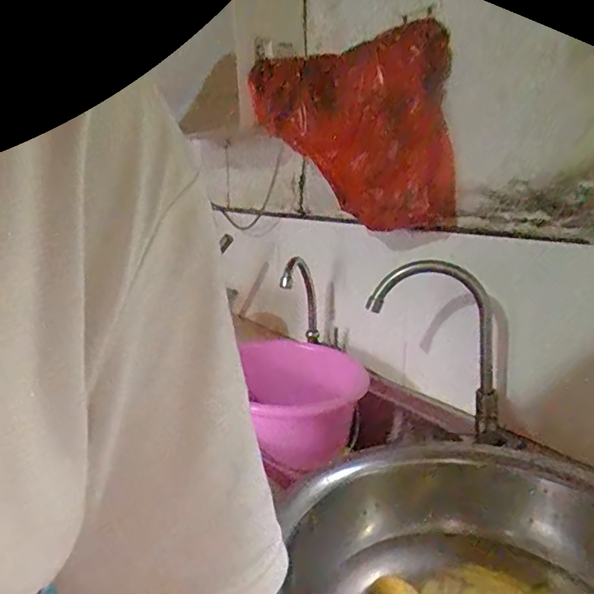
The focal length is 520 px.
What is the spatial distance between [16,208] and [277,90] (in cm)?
93.8

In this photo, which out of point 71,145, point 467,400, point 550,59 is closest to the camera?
point 71,145

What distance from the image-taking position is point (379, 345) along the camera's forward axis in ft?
3.352

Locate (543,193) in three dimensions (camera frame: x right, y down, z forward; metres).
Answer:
(0.357, -0.150, 0.753)

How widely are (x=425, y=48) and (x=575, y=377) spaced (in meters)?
0.558

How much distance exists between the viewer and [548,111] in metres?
0.685

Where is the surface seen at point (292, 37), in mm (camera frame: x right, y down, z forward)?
(-9, -535, 1069)

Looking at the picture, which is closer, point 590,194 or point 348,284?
point 590,194

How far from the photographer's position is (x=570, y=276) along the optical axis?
687 mm

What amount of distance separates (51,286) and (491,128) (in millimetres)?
800

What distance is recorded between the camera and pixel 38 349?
0.492 feet

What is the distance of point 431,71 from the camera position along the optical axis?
77.0 cm

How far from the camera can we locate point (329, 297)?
43.64 inches

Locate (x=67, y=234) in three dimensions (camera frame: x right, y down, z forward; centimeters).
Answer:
(-6.8, -1.9, 15.5)

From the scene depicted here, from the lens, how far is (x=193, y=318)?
0.197m

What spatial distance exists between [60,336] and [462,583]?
0.466 metres

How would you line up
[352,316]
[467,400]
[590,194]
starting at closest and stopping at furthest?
1. [590,194]
2. [467,400]
3. [352,316]

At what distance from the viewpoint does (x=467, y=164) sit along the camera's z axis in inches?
34.10

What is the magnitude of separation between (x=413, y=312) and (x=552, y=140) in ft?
1.172

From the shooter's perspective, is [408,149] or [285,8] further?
[285,8]

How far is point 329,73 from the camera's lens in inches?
36.01

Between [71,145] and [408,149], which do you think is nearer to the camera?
[71,145]

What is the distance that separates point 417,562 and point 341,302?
63.9 cm
